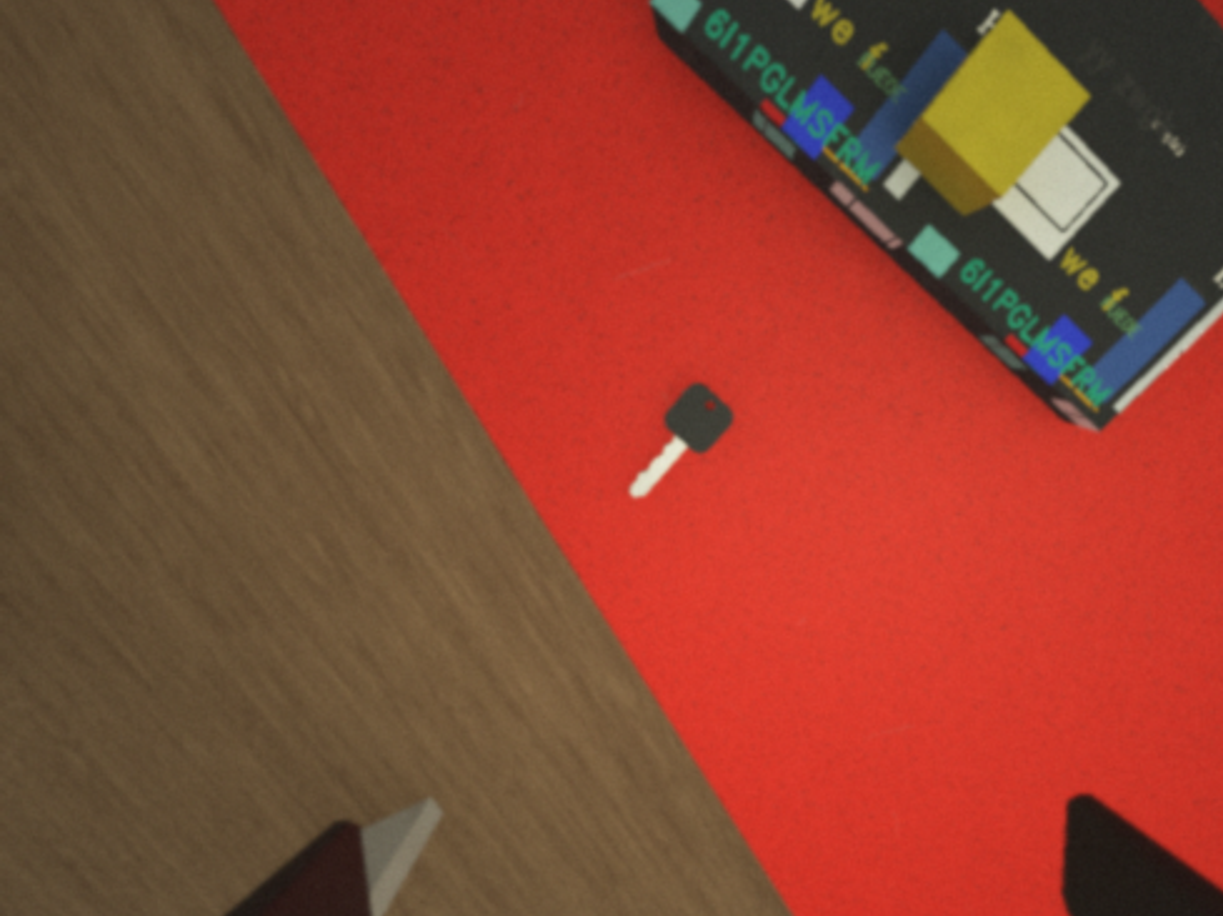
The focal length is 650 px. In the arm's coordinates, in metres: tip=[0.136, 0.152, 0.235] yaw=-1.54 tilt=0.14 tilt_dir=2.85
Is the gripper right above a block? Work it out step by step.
Block: at (991, 118)
Spot straight below the gripper: (722, 479)
Error right in the image ≈ 0.081 m
Error up in the image ≈ 0.119 m
Image right, in the arm's axes = (cos(yaw), sin(yaw)) = (cos(-1.54), sin(-1.54)) = (0.031, -1.000)
Image up, in the arm's axes = (-sin(yaw), cos(yaw)) = (1.000, 0.031)
Move = error right * image right + error up * image up = 0.081 * (0.031, -1.000) + 0.119 * (1.000, 0.031) = (0.122, -0.077) m
Goal = tip + move = (0.136, 0.152) + (0.122, -0.077) = (0.258, 0.075) m
Distance to move = sqrt(0.122^2 + (-0.077)^2) = 0.144 m
Lined up (within 0.02 m)? 0.144 >= 0.02, so no
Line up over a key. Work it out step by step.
Key: at (689, 431)
Spot straight below the gripper: (722, 479)
Error right in the image ≈ -0.013 m
Error up in the image ≈ 0.022 m
Image right, in the arm's axes = (cos(yaw), sin(yaw)) = (cos(-1.54), sin(-1.54)) = (0.031, -1.000)
Image up, in the arm's axes = (-sin(yaw), cos(yaw)) = (1.000, 0.031)
Move = error right * image right + error up * image up = -0.013 * (0.031, -1.000) + 0.022 * (1.000, 0.031) = (0.022, 0.014) m
Goal = tip + move = (0.136, 0.152) + (0.022, 0.014) = (0.158, 0.166) m
Distance to move = sqrt(0.022^2 + 0.014^2) = 0.026 m
Already lined up (within 0.02 m)? 0.026 >= 0.02, so no
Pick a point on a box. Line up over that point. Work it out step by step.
Box: at (889, 8)
Spot straight below the gripper: (722, 479)
Error right in the image ≈ 0.058 m
Error up in the image ≈ 0.159 m
Image right, in the arm's axes = (cos(yaw), sin(yaw)) = (cos(-1.54), sin(-1.54)) = (0.031, -1.000)
Image up, in the arm's axes = (-sin(yaw), cos(yaw)) = (1.000, 0.031)
Move = error right * image right + error up * image up = 0.058 * (0.031, -1.000) + 0.159 * (1.000, 0.031) = (0.161, -0.053) m
Goal = tip + move = (0.136, 0.152) + (0.161, -0.053) = (0.297, 0.099) m
Distance to move = sqrt(0.161^2 + (-0.053)^2) = 0.169 m
Already lined up (within 0.02 m)? 0.169 >= 0.02, so no
